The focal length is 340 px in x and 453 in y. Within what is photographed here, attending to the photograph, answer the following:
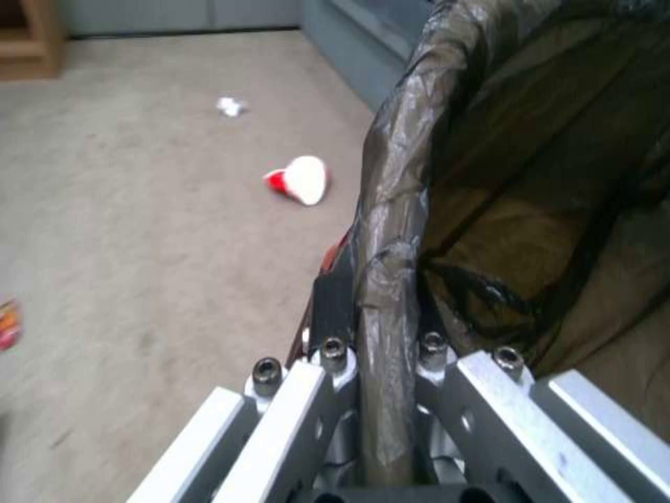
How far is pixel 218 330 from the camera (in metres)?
0.543

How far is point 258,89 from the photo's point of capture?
3.751ft

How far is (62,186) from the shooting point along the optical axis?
75.2 cm

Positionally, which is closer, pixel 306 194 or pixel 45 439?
pixel 45 439

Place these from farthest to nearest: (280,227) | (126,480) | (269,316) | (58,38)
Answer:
(58,38), (280,227), (269,316), (126,480)

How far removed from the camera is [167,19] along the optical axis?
1371 mm

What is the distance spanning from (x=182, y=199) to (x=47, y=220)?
0.255m

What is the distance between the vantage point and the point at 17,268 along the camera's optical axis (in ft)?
1.933

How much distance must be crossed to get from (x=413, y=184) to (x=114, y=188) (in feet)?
2.639

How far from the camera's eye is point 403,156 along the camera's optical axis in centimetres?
11.9

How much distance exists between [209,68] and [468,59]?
1.254m

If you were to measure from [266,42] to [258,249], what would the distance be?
1.022m

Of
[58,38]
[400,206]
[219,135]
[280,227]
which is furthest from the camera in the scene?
[58,38]

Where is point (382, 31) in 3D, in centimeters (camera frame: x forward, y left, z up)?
(98.9, -14.7, 49.0)

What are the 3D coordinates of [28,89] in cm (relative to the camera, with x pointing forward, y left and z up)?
(98.0, 87.2, 36.2)

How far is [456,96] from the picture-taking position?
129 mm

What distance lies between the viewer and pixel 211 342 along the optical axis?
52.8 centimetres

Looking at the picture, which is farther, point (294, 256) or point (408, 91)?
point (294, 256)

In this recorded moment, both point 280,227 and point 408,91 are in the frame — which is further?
point 280,227

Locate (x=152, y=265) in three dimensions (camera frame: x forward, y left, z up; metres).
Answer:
(0.613, 0.321, -0.012)

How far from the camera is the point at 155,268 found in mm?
609

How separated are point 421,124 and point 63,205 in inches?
32.74

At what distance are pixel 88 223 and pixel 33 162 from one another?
11.02 inches
